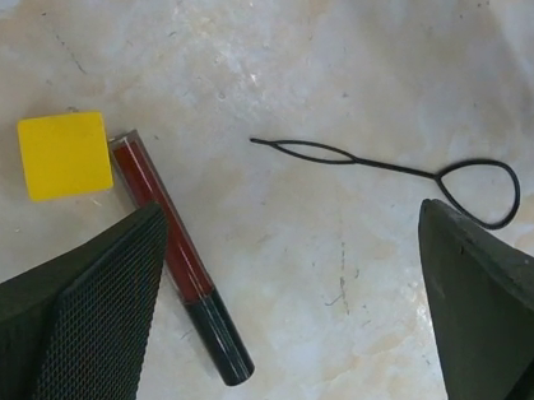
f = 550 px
**Question:** Is the yellow cube at (63, 139) more than 5 centimetres in width?
**Answer:** nope

